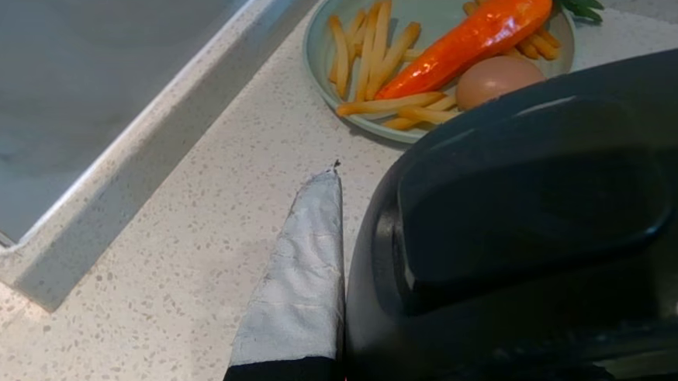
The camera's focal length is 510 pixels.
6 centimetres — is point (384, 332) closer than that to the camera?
nope
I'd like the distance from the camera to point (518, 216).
I'd estimate 7.4 centimetres.
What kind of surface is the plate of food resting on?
a pale countertop
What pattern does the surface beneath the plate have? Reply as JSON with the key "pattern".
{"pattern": "speckled"}
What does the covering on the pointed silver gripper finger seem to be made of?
silvery tape or fabric
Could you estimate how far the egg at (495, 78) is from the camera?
About 33.8 centimetres from the camera.
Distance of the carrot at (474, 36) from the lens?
It's about 36.2 centimetres away.
